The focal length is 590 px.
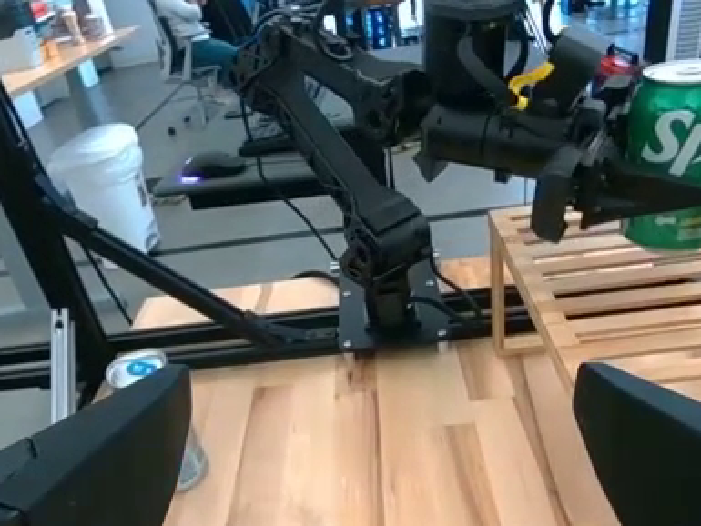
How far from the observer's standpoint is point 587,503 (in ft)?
1.552

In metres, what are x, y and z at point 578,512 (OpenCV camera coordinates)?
(0.182, 0.200, 0.467)

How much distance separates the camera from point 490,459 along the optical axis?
524 mm

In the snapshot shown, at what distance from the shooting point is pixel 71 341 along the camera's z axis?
65.5 cm

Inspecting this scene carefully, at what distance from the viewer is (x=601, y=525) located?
0.454 m

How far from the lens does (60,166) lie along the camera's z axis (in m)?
2.566

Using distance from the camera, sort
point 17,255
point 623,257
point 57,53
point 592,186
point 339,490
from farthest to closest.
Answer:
point 57,53 > point 17,255 > point 339,490 > point 623,257 > point 592,186

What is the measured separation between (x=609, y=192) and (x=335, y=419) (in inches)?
13.42

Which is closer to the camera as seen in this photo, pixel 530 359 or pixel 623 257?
pixel 623 257

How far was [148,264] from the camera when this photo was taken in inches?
24.85

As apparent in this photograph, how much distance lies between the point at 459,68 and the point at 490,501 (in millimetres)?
347

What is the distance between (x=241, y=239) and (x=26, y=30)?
1.246 m

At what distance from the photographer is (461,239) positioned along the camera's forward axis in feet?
8.531

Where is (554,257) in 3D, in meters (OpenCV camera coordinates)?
(0.168, -0.004, 0.492)

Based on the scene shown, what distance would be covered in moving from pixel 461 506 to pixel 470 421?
0.324 ft

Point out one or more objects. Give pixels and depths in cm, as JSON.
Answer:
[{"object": "green can", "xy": [685, 128], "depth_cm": 37.2}]

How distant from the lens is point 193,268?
2.704m
